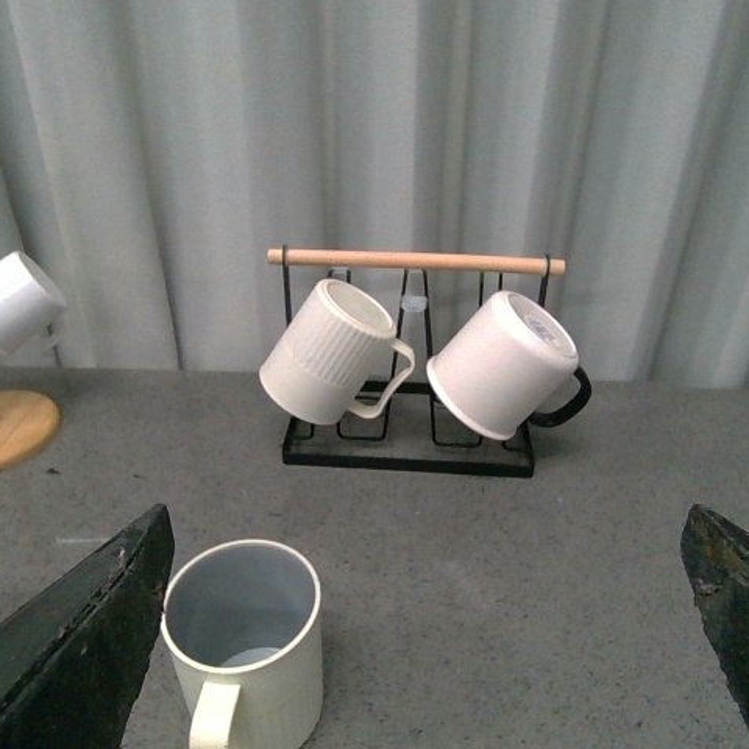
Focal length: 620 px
Prompt: distance left right from fingers to the cup at 337,339?
Response: 3.0 centimeters left

Prompt: 20 centimeters forward along the gripper axis — would that still leave it short of the cup at 337,339? (Y/N)
Response: Y

